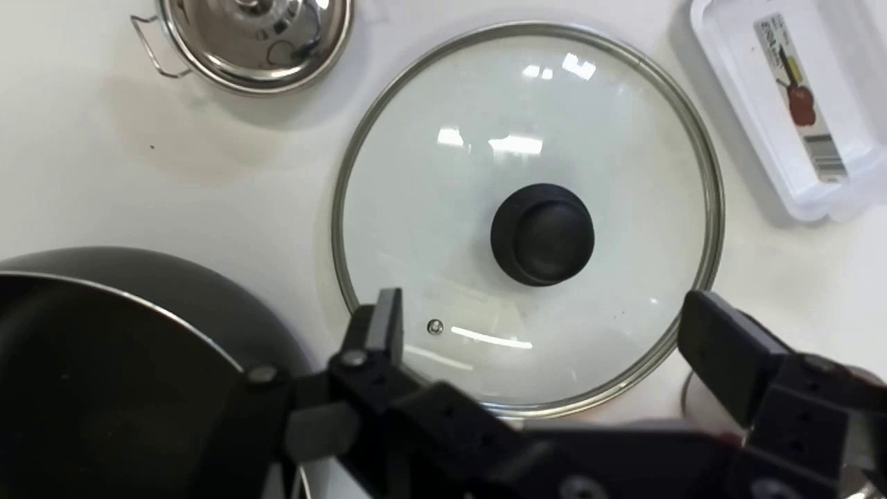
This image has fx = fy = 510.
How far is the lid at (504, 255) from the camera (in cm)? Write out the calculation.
Physical size ≈ 24.9 cm
Opposite edges: (431, 377), (629, 48)
Size in the image = √((629 − 431)² + (377 − 48)²) = 384 px
Distance = focal length × physical size ÷ size in the image = 510 × 24.9 ÷ 384 = 33.1 cm
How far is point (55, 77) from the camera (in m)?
0.30
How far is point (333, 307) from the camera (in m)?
0.33
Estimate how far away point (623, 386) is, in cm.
35.1
